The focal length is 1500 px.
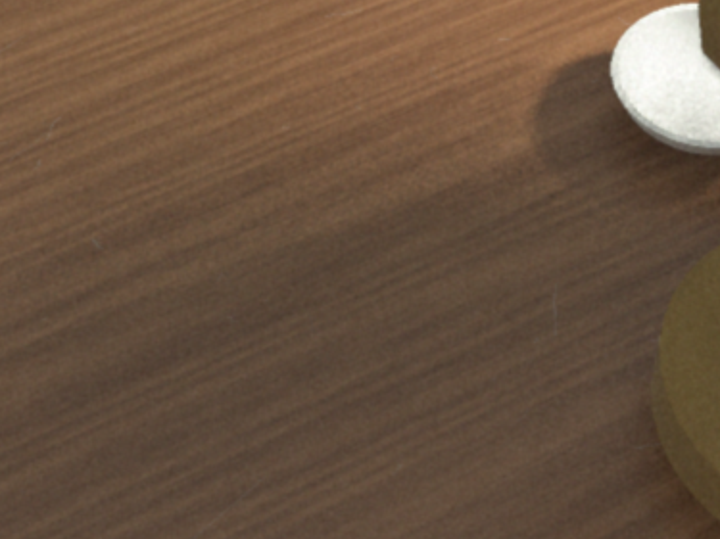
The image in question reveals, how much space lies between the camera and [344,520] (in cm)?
50.9

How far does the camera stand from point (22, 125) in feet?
2.030

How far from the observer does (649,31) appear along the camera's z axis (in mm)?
607

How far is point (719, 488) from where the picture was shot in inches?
19.03

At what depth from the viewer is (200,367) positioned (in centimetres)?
54.7

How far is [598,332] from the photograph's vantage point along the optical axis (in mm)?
547

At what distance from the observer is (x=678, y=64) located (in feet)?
2.015

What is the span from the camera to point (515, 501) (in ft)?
1.671
